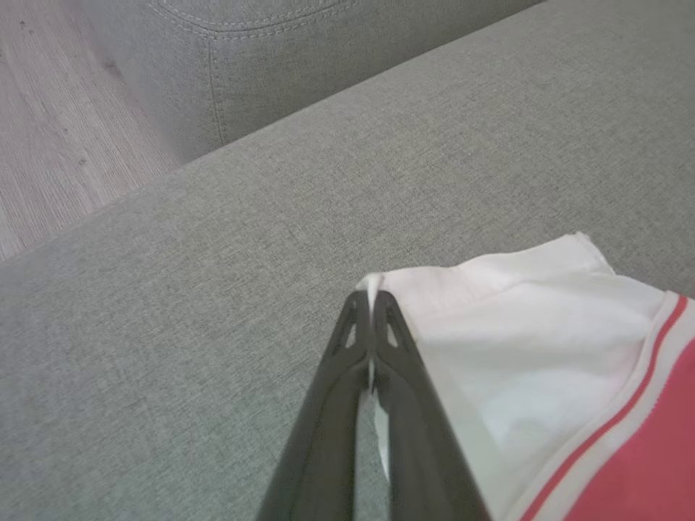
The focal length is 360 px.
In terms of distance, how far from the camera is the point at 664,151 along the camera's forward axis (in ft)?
0.59

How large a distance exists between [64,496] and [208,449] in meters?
0.05

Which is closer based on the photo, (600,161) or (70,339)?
(70,339)

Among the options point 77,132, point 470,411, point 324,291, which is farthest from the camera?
point 77,132

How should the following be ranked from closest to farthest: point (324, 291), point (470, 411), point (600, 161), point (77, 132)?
1. point (470, 411)
2. point (324, 291)
3. point (600, 161)
4. point (77, 132)

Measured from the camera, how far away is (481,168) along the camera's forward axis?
0.567 feet

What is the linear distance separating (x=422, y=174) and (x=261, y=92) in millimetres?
179

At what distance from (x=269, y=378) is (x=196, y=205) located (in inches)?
3.44

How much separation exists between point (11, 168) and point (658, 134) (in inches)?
31.44

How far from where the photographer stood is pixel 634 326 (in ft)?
0.42

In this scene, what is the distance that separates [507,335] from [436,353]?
2.8cm

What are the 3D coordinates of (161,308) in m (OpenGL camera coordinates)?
(-0.075, -0.020, -0.146)

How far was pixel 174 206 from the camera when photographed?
0.553ft

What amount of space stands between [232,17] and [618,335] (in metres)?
0.30

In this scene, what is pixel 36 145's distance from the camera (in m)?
0.58

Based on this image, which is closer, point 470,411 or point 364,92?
point 470,411

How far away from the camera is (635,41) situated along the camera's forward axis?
0.21 m

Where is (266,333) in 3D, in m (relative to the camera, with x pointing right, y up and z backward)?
(-0.032, -0.029, -0.141)

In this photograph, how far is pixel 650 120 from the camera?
18.8cm

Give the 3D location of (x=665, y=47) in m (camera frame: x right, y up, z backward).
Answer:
(0.208, 0.140, -0.214)

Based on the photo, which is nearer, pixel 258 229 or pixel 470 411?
pixel 470 411

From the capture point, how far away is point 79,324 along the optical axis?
0.14 metres

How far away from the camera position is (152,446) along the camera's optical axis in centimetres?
12.6
